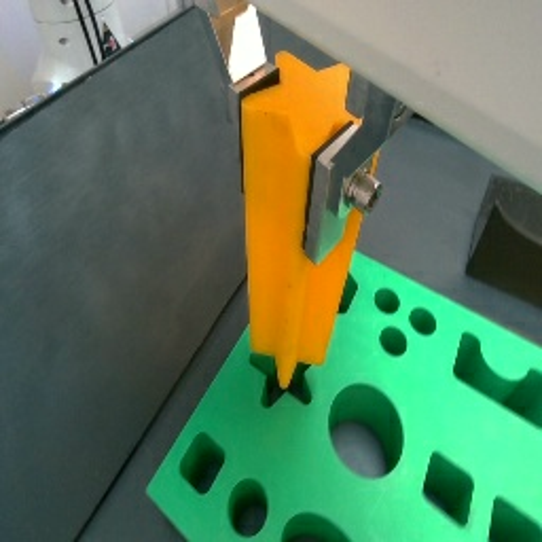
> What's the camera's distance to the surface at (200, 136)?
In camera coordinates, the surface at (200, 136) has a depth of 359 millimeters.
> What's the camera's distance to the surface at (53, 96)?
In camera coordinates, the surface at (53, 96) has a depth of 284 millimeters.
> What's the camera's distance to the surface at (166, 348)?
In camera coordinates, the surface at (166, 348) has a depth of 311 millimeters.
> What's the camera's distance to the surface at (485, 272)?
In camera coordinates, the surface at (485, 272) has a depth of 352 millimeters.
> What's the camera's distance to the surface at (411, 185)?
In camera coordinates, the surface at (411, 185) has a depth of 451 millimeters.
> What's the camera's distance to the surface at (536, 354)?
In camera coordinates, the surface at (536, 354) has a depth of 259 millimeters.
